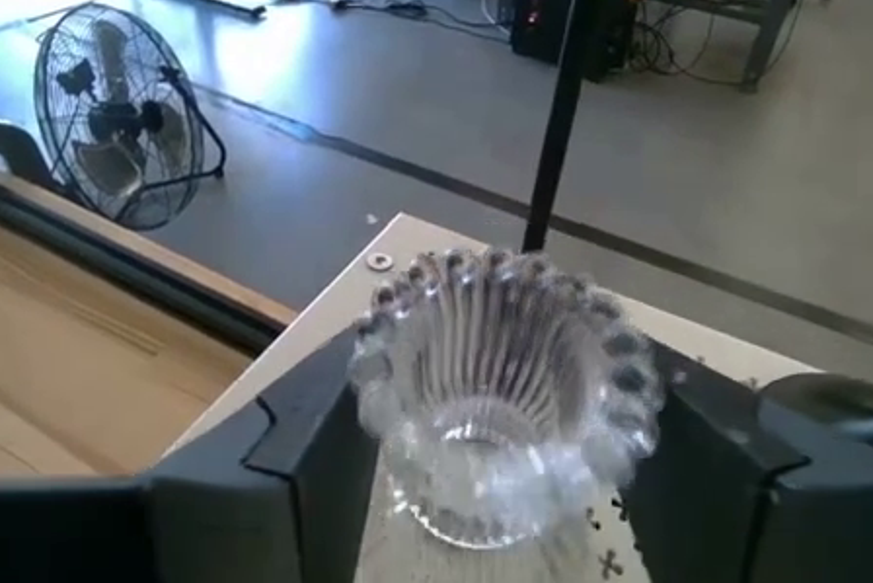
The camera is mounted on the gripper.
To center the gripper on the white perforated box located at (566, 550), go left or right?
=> It's right for the white perforated box located at (566, 550).
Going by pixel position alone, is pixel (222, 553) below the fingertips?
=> Yes.
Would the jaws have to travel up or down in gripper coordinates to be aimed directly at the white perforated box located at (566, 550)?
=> To aim directly at the white perforated box located at (566, 550), the end effector must shift, in its own frame, down.
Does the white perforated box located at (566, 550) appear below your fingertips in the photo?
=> Yes.
